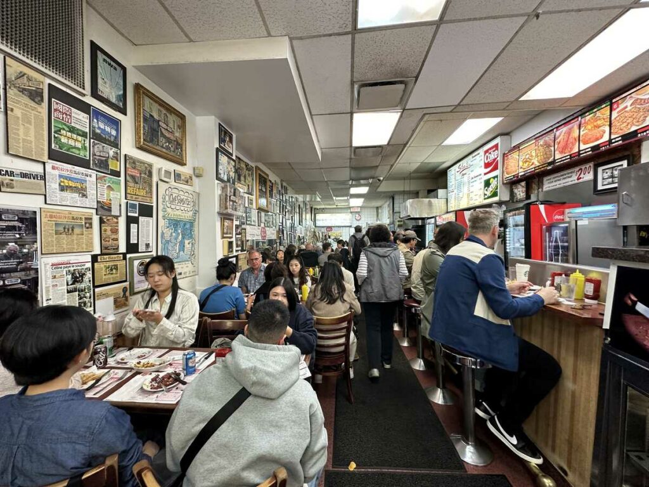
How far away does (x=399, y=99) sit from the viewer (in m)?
3.32

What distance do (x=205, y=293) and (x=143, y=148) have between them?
1408 mm

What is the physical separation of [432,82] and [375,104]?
2.25 ft

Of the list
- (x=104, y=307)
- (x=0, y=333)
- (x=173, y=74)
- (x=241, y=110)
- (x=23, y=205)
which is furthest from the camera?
(x=241, y=110)

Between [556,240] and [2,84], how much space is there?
5066mm

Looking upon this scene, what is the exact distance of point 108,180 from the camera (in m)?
2.08

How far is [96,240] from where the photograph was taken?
2002 millimetres

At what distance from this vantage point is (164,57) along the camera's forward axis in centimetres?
230

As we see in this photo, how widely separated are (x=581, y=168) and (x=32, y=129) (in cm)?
542

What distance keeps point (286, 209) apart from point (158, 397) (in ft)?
21.9

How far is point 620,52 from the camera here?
101 inches

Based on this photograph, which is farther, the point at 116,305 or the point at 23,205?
the point at 116,305

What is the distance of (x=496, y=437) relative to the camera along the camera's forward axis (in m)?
2.14

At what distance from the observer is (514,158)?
4.63 m

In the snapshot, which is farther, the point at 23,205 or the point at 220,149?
the point at 220,149

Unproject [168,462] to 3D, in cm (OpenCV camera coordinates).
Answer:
(-60, 84, 107)

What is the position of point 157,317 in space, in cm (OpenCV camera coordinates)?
(-114, 51, 190)

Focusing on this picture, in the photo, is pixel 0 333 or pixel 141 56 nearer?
pixel 0 333

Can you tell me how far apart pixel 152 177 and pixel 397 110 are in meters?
2.99

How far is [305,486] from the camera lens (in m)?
1.13

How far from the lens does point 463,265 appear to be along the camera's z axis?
5.88 feet

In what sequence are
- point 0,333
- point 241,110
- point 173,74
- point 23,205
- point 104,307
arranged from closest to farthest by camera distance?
point 0,333
point 23,205
point 104,307
point 173,74
point 241,110

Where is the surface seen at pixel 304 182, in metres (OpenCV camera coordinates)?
(-0.56, -1.70, 7.82)
